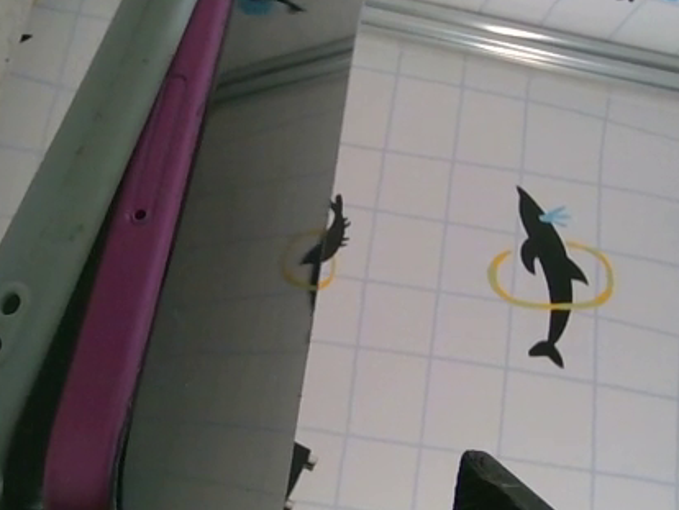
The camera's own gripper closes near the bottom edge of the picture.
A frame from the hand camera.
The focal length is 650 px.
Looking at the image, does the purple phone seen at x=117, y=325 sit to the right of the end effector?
Nope.
